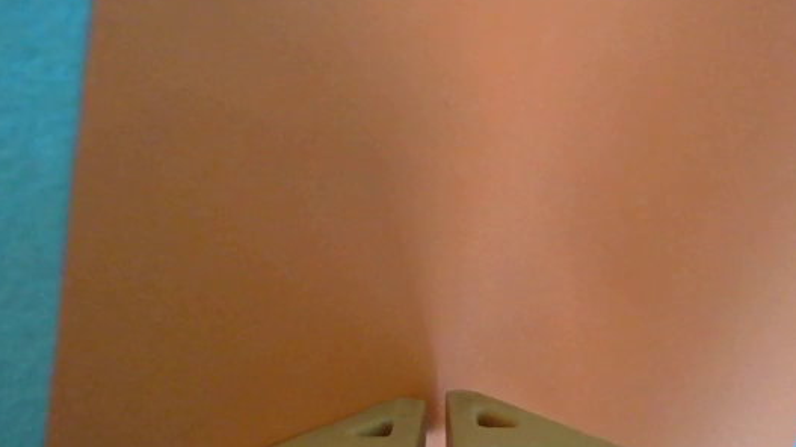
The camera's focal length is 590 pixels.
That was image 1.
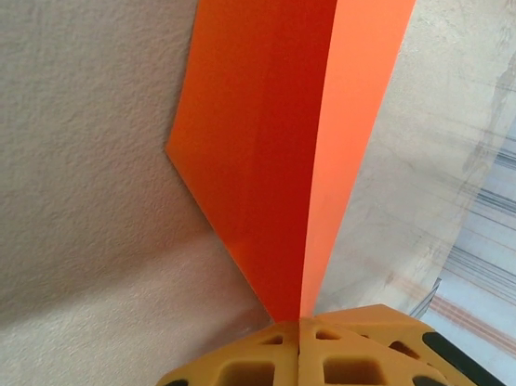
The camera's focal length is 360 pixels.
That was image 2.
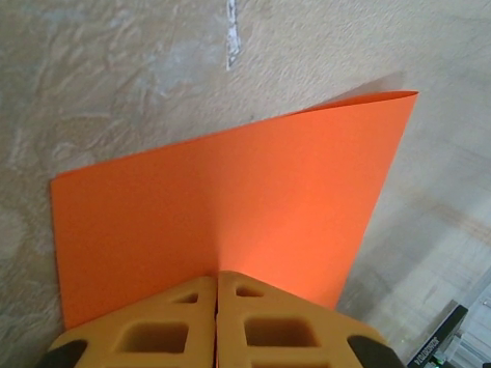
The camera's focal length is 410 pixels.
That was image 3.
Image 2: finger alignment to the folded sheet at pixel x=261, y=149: Left by 8 mm / up by 48 mm.
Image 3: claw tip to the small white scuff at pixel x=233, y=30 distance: 60 mm.
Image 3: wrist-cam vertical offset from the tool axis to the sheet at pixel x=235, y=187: Up by 28 mm.
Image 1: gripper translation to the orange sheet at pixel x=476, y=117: Right by 6 mm / up by 48 mm / forward by 5 mm.
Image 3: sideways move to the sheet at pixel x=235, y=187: Right by 4 mm.
